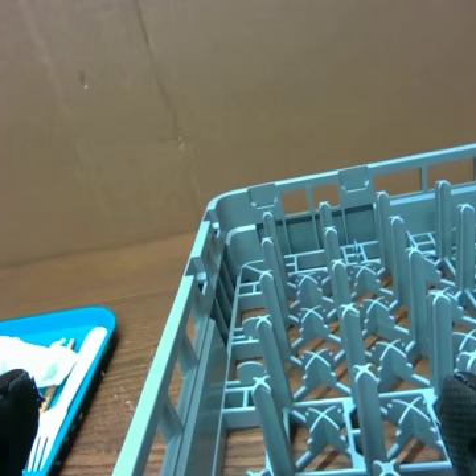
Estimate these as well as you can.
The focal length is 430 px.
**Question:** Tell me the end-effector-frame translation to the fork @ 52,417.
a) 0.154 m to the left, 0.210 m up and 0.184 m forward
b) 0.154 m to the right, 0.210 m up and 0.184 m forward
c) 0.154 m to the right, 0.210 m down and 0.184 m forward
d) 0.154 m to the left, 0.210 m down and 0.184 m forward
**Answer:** d

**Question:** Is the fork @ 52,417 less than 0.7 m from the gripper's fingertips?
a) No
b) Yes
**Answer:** b

